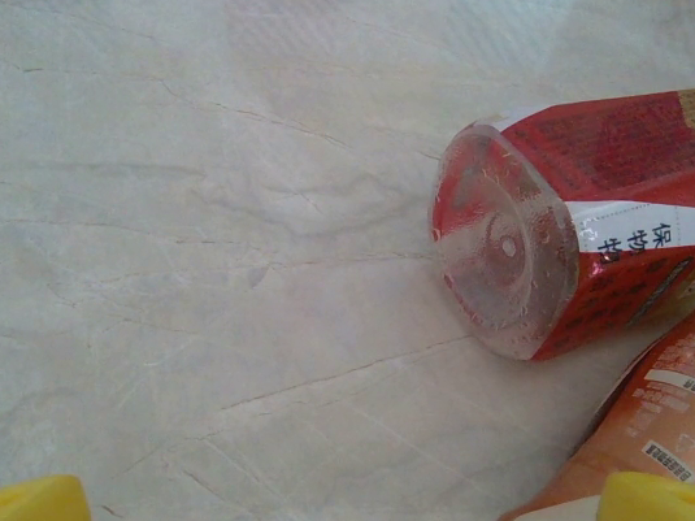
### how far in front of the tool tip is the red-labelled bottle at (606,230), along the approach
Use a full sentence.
The remaining forward travel before the fingers are even with the red-labelled bottle at (606,230) is 5.1 centimetres.

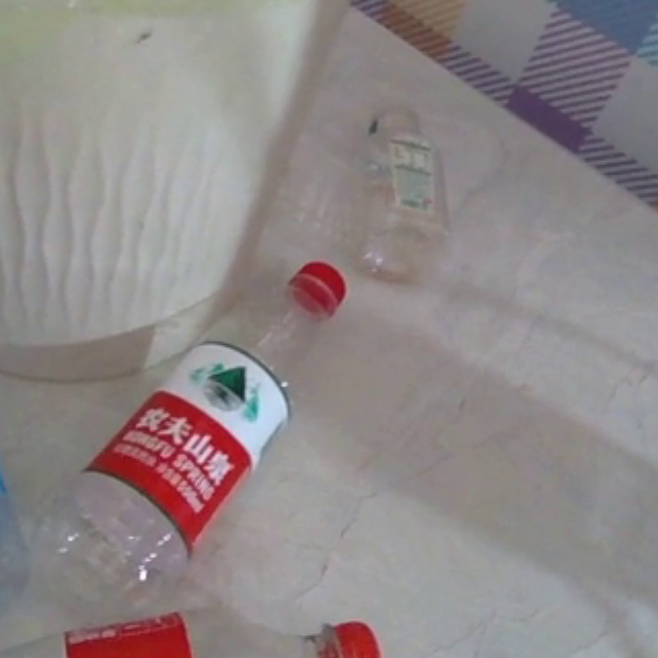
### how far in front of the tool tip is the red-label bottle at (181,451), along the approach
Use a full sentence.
The remaining forward travel before the fingers are even with the red-label bottle at (181,451) is 21.1 centimetres.

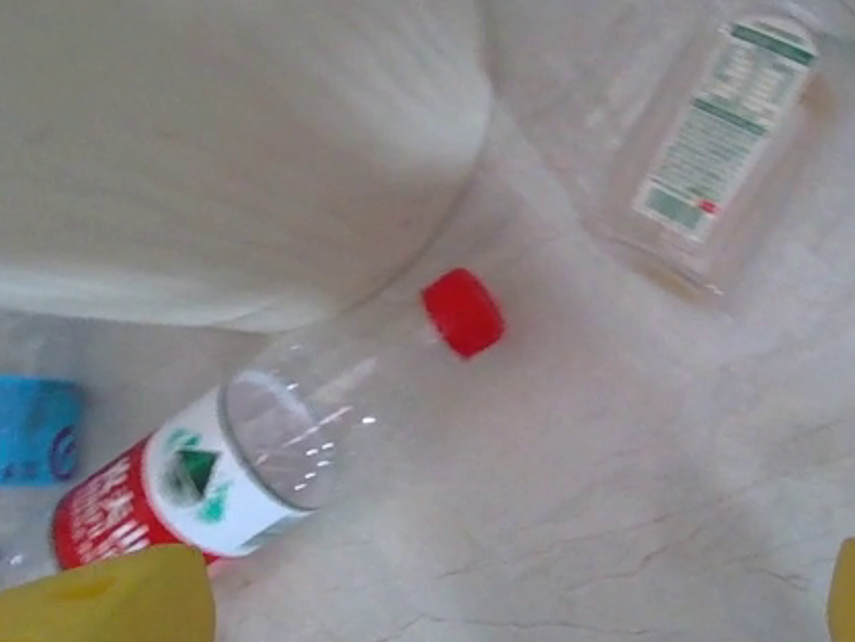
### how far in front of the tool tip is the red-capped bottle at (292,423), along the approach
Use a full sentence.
The remaining forward travel before the fingers are even with the red-capped bottle at (292,423) is 17.9 centimetres.

